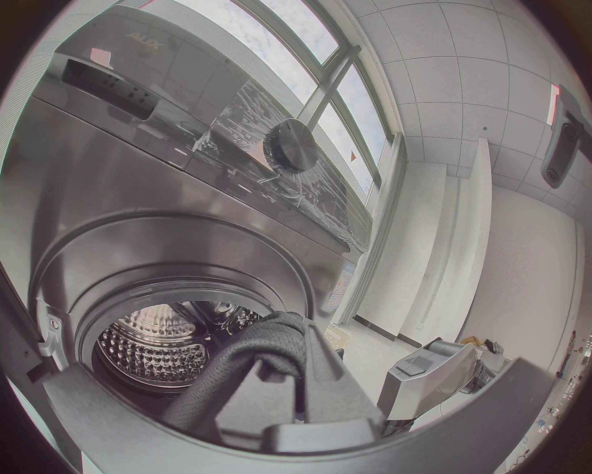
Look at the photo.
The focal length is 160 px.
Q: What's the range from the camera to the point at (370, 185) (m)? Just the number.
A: 1.90
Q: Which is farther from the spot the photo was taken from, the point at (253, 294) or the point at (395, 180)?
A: point at (395, 180)
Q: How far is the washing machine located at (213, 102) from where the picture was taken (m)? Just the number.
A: 0.10
